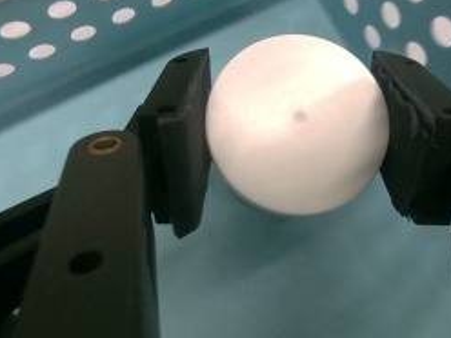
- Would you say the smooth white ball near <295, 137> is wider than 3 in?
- No.
